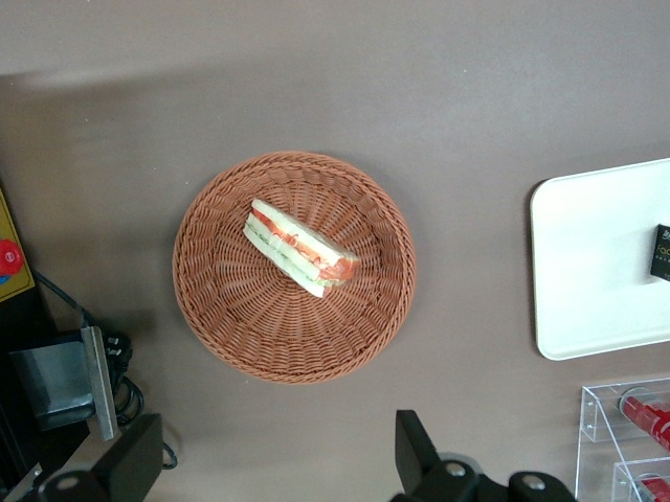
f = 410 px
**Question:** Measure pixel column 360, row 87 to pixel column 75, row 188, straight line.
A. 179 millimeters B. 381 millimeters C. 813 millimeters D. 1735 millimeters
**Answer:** B

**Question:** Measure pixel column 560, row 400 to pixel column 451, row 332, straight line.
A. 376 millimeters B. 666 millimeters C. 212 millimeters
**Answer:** C

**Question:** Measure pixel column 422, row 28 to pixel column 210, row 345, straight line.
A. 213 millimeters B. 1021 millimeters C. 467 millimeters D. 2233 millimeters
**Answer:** C

